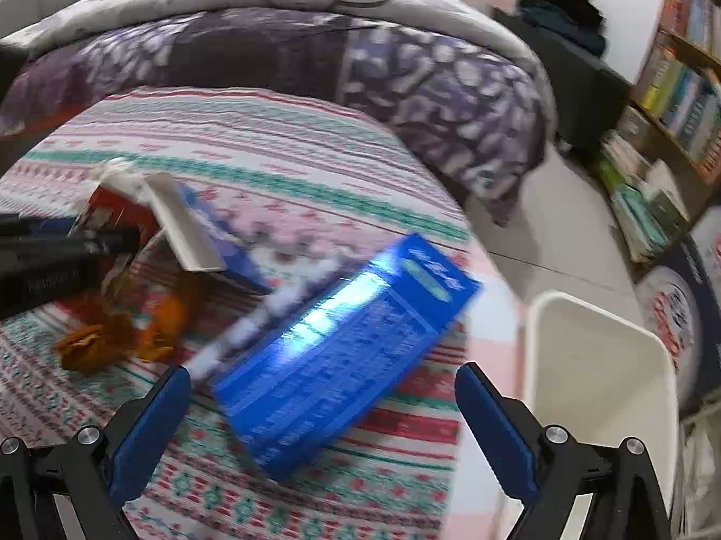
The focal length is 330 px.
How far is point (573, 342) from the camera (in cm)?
23.9
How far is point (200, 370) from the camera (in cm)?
15.0
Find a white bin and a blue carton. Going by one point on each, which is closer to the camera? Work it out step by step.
White bin: at (589, 365), depth ≈ 24.9 cm
Blue carton: at (305, 384), depth ≈ 13.7 cm
Comparison: 13.7 < 24.9
Closer to the camera: blue carton
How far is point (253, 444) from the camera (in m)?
0.120
